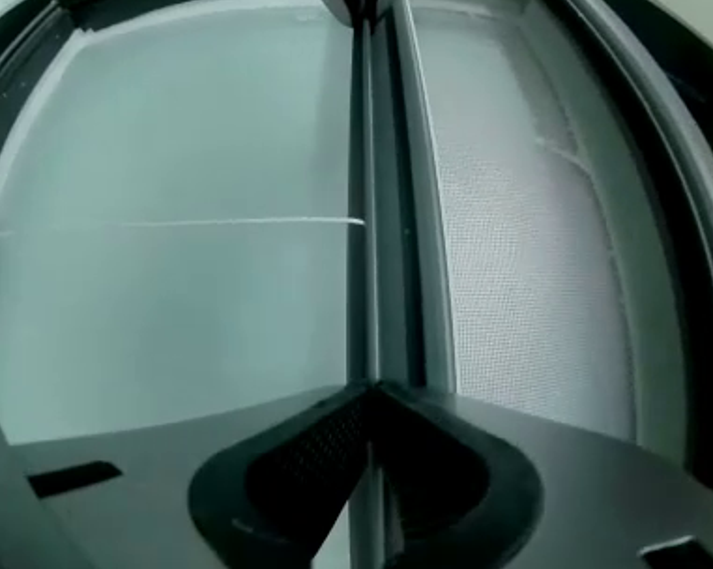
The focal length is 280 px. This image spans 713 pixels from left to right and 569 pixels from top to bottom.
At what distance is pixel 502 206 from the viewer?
21.1cm

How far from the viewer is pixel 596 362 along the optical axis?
186 millimetres

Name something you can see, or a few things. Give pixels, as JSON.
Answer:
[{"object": "bar", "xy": [378, 195]}]

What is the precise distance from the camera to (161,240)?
0.642 ft

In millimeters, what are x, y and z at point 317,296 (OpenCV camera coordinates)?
(-25, 8, 183)

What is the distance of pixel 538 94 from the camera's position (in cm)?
24.4

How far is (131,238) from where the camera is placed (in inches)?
7.80

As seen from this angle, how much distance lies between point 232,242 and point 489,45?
380 mm

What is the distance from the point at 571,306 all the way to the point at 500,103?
8.42 inches

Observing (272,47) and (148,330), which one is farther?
(272,47)

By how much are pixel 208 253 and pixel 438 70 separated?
0.290 meters

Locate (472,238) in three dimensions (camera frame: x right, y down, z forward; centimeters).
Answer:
(8.9, -3.4, 20.4)

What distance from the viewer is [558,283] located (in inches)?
7.84

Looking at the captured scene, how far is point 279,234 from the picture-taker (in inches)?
7.50

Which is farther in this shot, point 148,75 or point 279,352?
point 148,75

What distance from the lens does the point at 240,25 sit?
0.255m

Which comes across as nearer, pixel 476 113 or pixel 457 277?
pixel 457 277

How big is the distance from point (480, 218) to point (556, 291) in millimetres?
87
